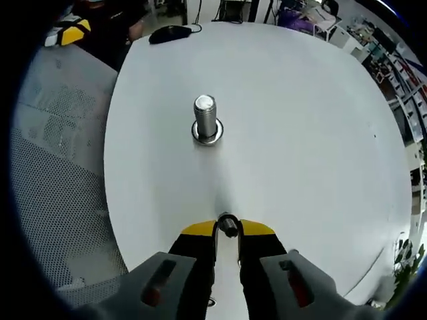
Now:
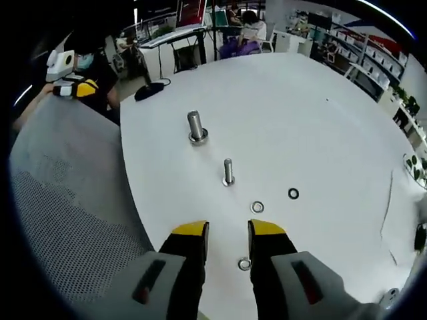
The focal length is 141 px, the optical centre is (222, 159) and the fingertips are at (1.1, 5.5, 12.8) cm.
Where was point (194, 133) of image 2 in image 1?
[201, 128]
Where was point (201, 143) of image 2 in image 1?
[210, 144]
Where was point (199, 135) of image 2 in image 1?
[208, 133]
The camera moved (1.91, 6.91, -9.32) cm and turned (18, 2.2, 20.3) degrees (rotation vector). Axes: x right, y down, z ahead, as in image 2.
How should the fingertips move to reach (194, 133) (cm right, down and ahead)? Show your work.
Match in image 1: (201, 128)
Lens distortion: small
With the camera's turn undone = (201, 128) rotated by (-18, -2.2, -20.3) degrees = (194, 182)
Disparity in y = 182 - 133 = 49 px
Pixels from centre = 182 - 159 = 23 px
Depth = (focal length * move down - pixels from centre * move ahead) / disparity = (141 * 6.91 - 23 * (-9.32)) / 49 = (974.31 - (-214.36)) / 49 = 1188.67 / 49 = 24.3 cm
Right of the camera = (x - centre x) * depth / focal length = (194 - 222) * 24.3 / 141 = -4.8 cm
Down from the camera = (y - centre y) * depth / focal length = (133 - 159) * 24.3 / 141 = -4.5 cm
Offset = (right, down, depth) - fingertips = (-4.8, -4.5, 24.3) - (1.1, 5.5, 12.8) = (-5.9, -10.0, 11.5) cm
If I closed now, would that point be between the fingertips? no
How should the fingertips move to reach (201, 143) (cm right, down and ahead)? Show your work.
Match in image 1: (210, 144)
Lens distortion: small
With the camera's turn undone = (210, 144) rotated by (-18, -2.2, -20.3) degrees = (208, 194)
Disparity in y = 194 - 143 = 51 px
Pixels from centre = 194 - 159 = 35 px
Depth = (focal length * move down - pixels from centre * move ahead) / disparity = (141 * 6.91 - 35 * (-9.32)) / 51 = (974.31 - (-326.2)) / 51 = 1300.51 / 51 = 25.5 cm
Right of the camera = (x - centre x) * depth / focal length = (201 - 222) * 25.5 / 141 = -3.8 cm
Down from the camera = (y - centre y) * depth / focal length = (143 - 159) * 25.5 / 141 = -2.9 cm
Offset = (right, down, depth) - fingertips = (-3.8, -2.9, 25.5) - (1.1, 5.5, 12.8) = (-4.9, -8.4, 12.7) cm
If I closed now, would that point be between the fingertips? no
